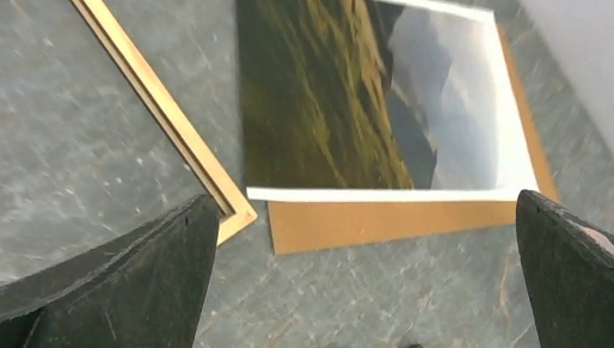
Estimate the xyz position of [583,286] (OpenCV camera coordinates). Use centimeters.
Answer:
(5.4, 2.2, 9.6)

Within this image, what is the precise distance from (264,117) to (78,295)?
1.601ft

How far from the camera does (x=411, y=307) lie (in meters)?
0.552

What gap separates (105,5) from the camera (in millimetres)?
548

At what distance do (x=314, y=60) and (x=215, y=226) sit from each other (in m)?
0.488

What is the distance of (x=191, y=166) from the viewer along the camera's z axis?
52.1 centimetres

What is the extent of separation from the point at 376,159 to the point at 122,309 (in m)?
0.516

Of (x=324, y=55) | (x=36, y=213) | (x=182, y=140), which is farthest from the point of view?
(x=324, y=55)

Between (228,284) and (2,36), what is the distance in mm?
311

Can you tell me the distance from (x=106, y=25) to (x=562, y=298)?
1.694 ft

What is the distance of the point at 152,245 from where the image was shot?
4.26 inches

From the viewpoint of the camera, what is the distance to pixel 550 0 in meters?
0.795

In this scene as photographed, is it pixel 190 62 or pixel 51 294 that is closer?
pixel 51 294

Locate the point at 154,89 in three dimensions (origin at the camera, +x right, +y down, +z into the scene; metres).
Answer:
(-0.147, -0.083, 0.519)

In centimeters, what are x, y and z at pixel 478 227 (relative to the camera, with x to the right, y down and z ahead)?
(20.9, 6.6, 61.5)

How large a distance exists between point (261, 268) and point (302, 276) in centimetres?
4.3

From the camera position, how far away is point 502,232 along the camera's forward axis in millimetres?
627

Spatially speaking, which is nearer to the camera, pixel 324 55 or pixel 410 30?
pixel 324 55

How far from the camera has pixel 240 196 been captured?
0.512m

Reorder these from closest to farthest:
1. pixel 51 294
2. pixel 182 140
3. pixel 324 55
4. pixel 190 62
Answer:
1. pixel 51 294
2. pixel 182 140
3. pixel 190 62
4. pixel 324 55

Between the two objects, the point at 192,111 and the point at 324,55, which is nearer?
the point at 192,111

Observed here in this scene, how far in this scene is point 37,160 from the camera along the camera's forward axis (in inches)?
18.97

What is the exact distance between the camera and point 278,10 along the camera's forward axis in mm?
620
